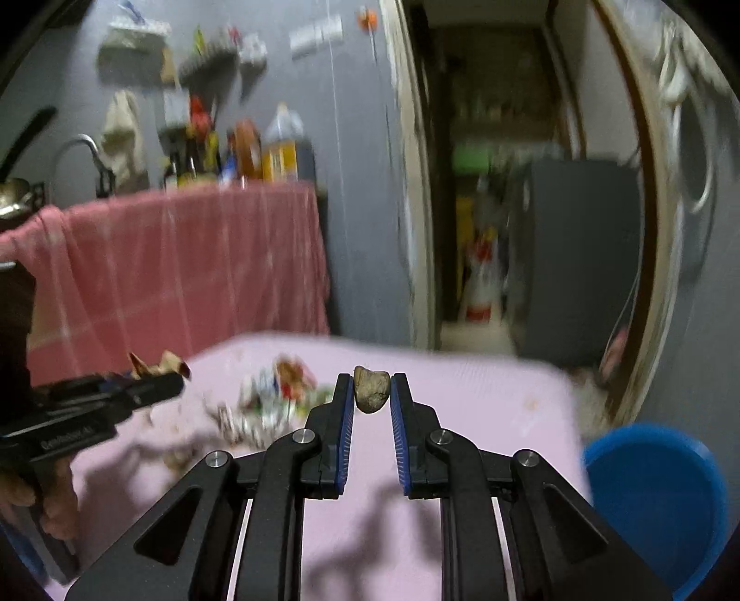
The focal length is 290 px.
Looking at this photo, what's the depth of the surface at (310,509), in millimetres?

137 mm

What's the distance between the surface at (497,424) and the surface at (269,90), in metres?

0.966 m

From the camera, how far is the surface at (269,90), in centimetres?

65.6 cm

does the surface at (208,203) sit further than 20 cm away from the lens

yes

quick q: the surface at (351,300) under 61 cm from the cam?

no

